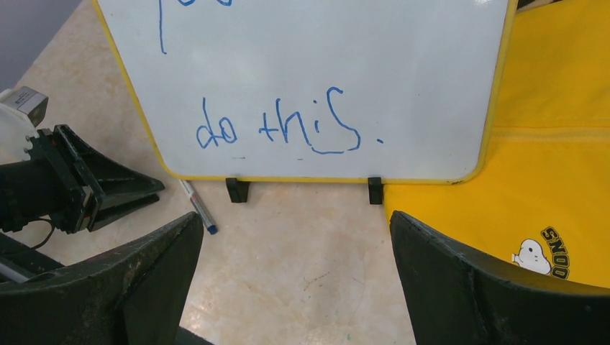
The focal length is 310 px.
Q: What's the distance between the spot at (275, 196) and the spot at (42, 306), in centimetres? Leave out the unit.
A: 31.1
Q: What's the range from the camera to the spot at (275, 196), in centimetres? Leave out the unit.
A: 36.6
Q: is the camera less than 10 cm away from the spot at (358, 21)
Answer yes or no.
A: No.
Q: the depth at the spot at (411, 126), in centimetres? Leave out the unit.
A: 28.0
